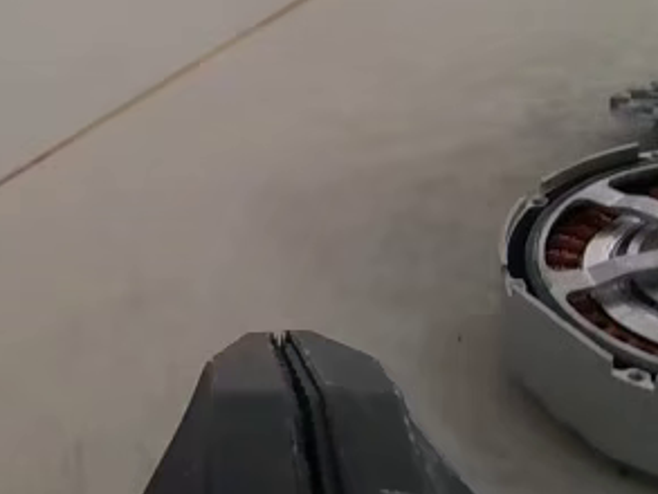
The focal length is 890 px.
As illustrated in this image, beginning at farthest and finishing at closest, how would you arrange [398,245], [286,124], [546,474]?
[286,124], [398,245], [546,474]

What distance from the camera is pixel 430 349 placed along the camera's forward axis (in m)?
0.195

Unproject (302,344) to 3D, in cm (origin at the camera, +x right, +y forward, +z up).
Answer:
(-0.3, 9.0, -1.0)

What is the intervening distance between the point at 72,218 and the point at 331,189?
0.259 feet

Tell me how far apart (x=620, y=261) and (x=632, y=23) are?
19.0cm

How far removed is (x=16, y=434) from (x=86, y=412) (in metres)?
0.016

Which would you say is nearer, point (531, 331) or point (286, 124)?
point (531, 331)

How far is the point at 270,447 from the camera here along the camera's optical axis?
70mm

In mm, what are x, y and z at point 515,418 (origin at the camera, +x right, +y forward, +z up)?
(36, 177, -34)

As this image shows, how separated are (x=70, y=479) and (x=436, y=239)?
4.35 inches

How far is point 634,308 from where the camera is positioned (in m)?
0.170

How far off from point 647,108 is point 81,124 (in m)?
0.193

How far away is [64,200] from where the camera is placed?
0.275m

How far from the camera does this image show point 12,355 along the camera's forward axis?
0.209 metres

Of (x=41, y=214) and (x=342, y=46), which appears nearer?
(x=41, y=214)

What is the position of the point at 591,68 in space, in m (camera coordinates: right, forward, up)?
(0.086, 0.311, 0.059)

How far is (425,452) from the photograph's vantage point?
0.073 m

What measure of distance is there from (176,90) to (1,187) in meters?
0.085

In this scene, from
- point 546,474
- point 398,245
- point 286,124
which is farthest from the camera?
point 286,124

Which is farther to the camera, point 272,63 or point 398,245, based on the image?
point 272,63

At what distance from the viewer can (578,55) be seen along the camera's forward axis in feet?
1.062

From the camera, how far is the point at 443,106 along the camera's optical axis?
0.299 m

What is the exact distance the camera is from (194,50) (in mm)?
383
